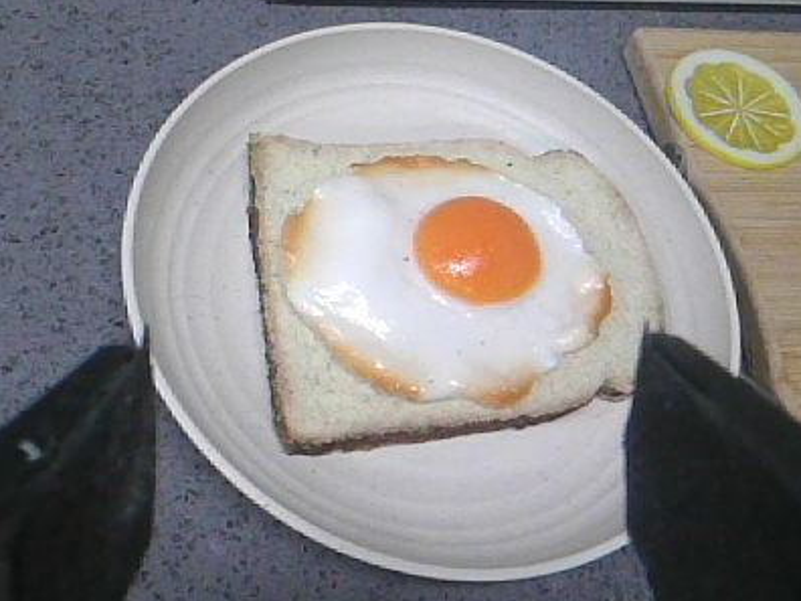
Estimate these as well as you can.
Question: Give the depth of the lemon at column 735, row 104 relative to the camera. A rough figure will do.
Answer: 40 centimetres

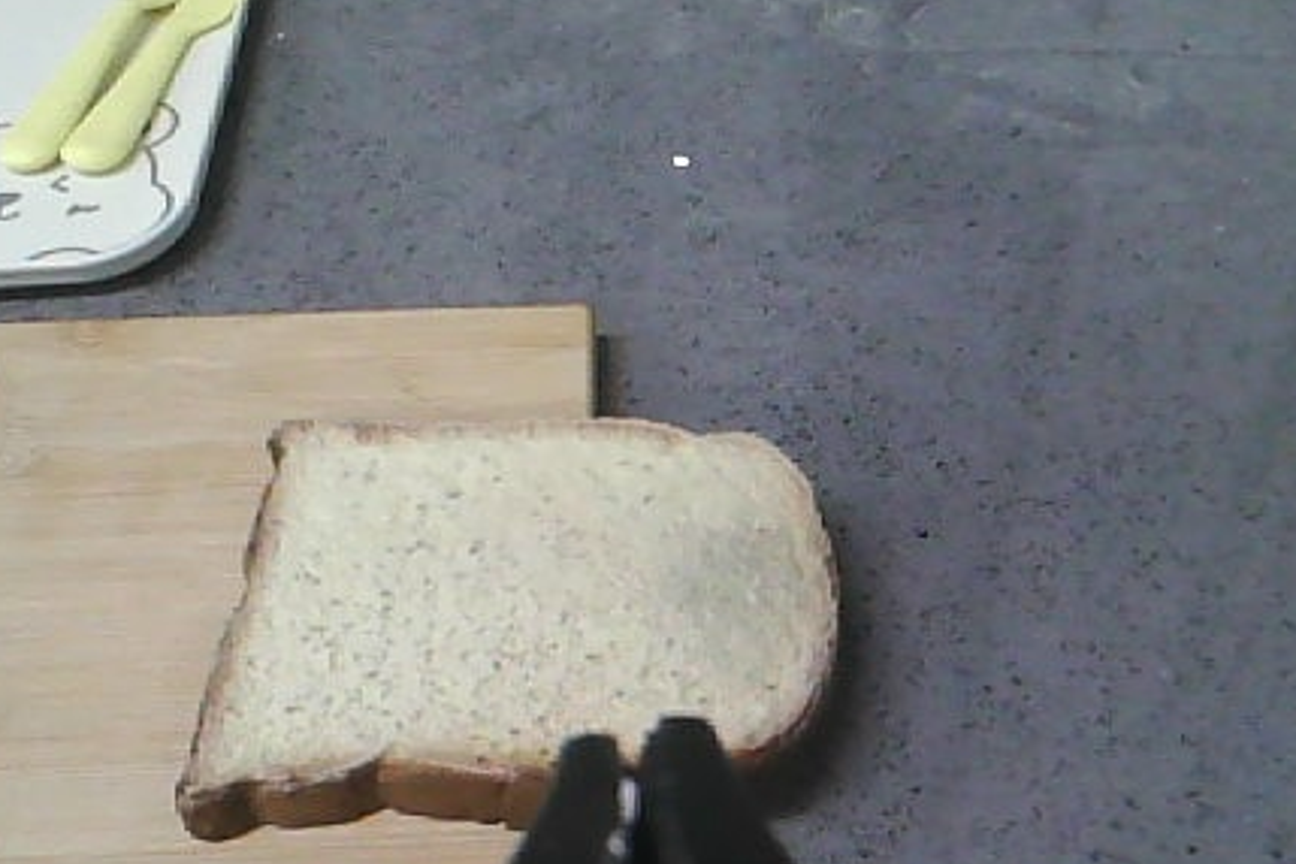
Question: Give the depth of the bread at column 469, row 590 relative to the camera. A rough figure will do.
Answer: 34 centimetres

